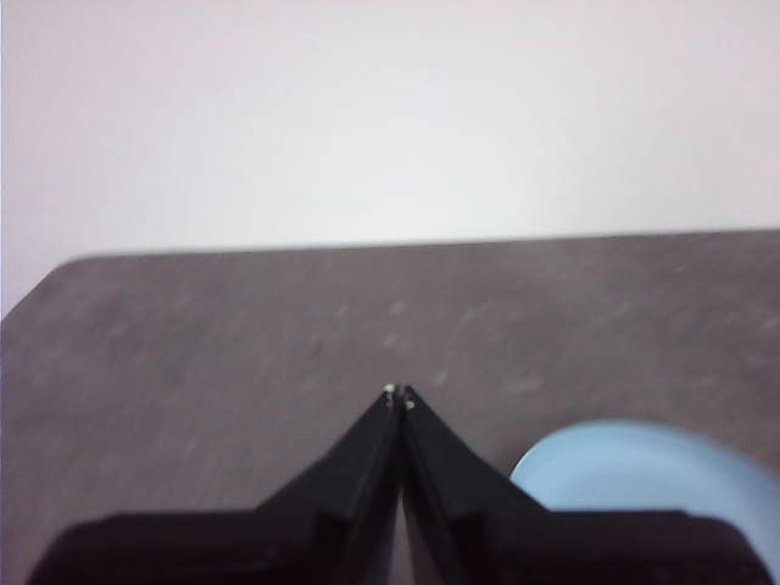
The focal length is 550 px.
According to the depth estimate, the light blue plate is 42.0cm from the camera.
